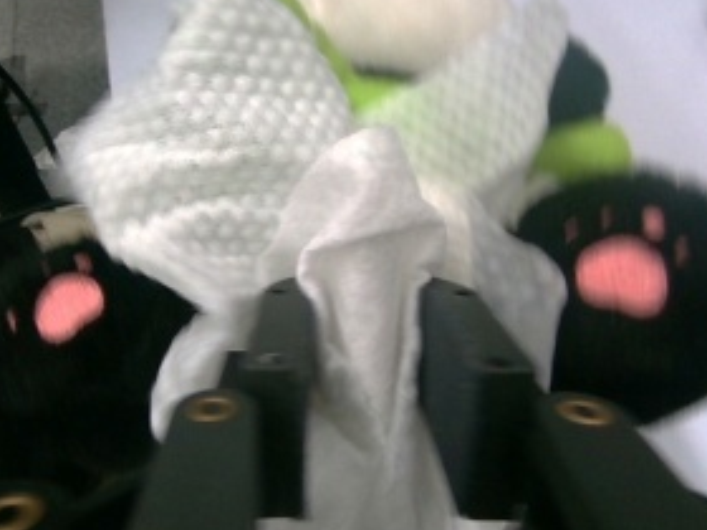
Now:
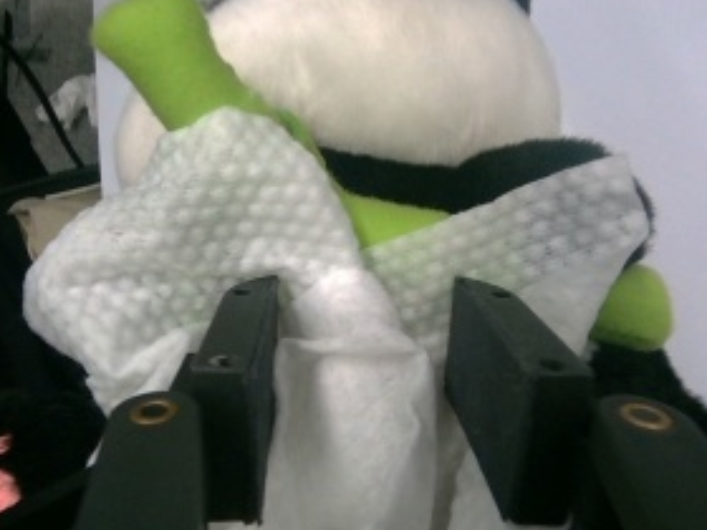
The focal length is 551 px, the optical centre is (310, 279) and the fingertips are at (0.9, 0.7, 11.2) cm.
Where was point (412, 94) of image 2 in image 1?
[408, 15]
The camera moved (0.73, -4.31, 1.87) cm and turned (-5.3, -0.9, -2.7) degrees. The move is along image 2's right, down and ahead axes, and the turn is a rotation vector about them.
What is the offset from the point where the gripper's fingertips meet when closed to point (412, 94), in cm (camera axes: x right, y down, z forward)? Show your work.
Same point in image 1: (408, 15)
Lens distortion: small
With the camera's turn undone = (408, 15) rotated by (5.3, 0.9, 2.7) degrees = (436, -46)
Parallax in y = -46 - 94 = -140 px
Pixels from centre = -46 - 279 = -325 px
Depth = (focal length * move down - pixels from centre * move ahead) / parallax = (551 * (-4.31) - (-325) * 1.87) / (-140) = (-2374.81 - (-607.75)) / (-140) = -1767.06 / (-140) = 12.6 cm
Right of the camera = (x - centre x) * depth / focal length = (412 - 310) * 12.6 / 551 = 2.3 cm
Down from the camera = (y - centre y) * depth / focal length = (94 - 279) * 12.6 / 551 = -4.2 cm
From the fingertips = (right, down, depth) - fingertips = (2.3, -4.2, 12.6) - (0.9, 0.7, 11.2) = (1.4, -4.9, 1.4) cm
Between the fingers? no
